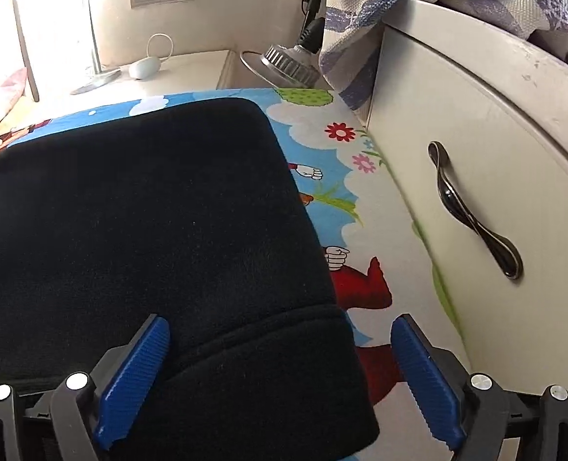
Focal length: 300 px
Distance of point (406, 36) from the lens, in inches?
I'd estimate 8.8 inches.
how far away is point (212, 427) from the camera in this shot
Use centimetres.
Close to 8.6 centimetres.
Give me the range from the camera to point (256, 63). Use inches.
Looks like 18.4 inches.
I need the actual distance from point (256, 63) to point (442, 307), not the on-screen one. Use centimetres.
Best guess: 47.2 centimetres.
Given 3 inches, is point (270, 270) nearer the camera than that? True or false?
False
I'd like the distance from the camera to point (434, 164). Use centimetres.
20.6 centimetres, roughly.
